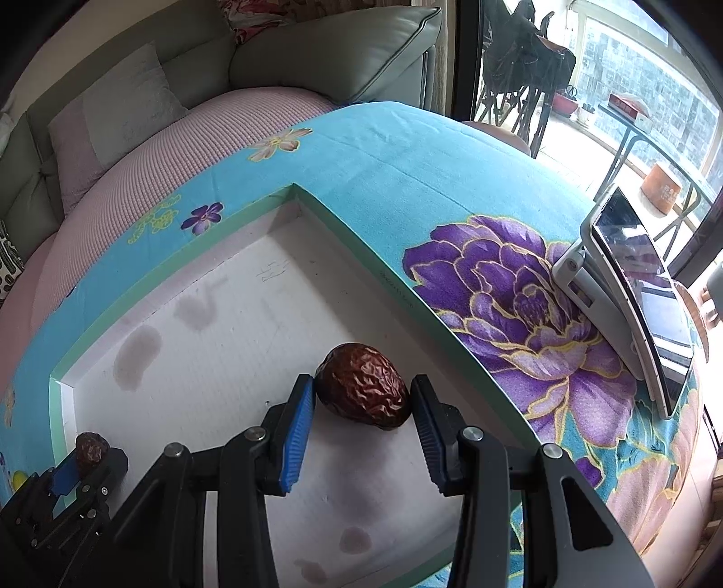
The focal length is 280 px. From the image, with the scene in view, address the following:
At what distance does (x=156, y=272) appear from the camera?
161mm

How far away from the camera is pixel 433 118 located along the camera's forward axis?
279 mm

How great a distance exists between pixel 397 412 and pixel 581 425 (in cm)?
11.5

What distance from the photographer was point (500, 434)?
0.372 feet

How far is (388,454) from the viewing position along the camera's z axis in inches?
4.77

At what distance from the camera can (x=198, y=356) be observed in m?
0.155

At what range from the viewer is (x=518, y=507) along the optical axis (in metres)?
0.097

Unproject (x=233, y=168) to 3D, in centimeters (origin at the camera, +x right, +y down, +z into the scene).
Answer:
(-14.5, -16.3, 26.3)

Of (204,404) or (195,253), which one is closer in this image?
(204,404)

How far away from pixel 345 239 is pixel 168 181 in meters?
0.331

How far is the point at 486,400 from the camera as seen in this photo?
0.115 metres

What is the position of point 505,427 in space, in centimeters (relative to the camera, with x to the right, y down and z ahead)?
(6.8, 5.4, 10.9)

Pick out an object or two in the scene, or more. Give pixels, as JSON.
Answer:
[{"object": "stand", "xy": [633, 281]}]

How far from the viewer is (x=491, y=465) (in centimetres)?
6.1

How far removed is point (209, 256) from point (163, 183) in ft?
0.824

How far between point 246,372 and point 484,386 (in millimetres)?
127

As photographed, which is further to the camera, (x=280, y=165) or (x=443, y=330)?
(x=280, y=165)

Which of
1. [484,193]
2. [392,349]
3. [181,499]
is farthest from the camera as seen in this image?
[484,193]
